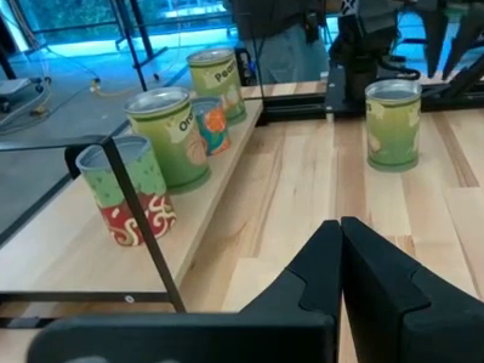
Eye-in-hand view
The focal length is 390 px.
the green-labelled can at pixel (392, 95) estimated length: 11.4 cm
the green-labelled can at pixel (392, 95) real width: 6.3 cm
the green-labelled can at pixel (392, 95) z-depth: 47.1 cm
